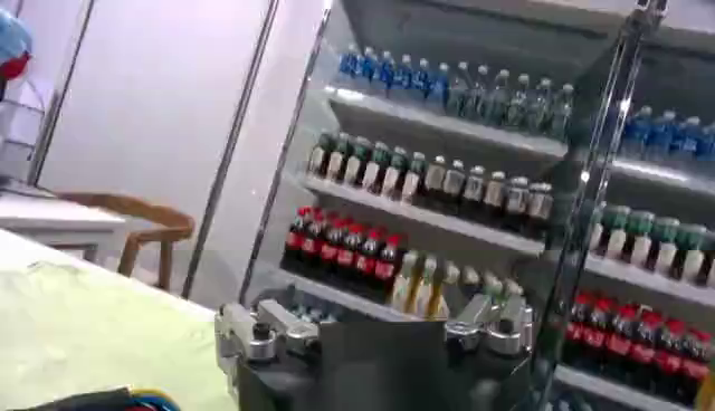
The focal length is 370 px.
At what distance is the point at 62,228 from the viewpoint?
909 mm

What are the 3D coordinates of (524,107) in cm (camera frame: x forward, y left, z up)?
(128.9, -56.9, 36.8)

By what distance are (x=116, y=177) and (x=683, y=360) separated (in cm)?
275.4

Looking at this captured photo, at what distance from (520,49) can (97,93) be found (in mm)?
2399

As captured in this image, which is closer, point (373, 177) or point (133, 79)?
point (373, 177)

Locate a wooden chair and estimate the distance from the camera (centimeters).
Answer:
(162, 217), 175.2 centimeters

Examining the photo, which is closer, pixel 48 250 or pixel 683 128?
pixel 48 250

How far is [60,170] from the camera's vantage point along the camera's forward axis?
227.5 cm

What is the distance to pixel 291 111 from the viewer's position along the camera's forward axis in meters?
2.02

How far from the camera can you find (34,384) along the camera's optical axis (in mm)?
316

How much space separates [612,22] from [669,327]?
0.98 meters

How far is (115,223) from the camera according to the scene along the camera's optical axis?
3.454 feet

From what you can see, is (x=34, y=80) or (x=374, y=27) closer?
(x=374, y=27)

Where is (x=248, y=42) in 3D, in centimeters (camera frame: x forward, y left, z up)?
(209.7, 64.6, 96.8)

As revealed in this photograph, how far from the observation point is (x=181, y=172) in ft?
6.94

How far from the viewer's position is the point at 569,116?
126.3cm

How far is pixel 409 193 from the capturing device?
1315 millimetres

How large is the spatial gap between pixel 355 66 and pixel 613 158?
3.045ft
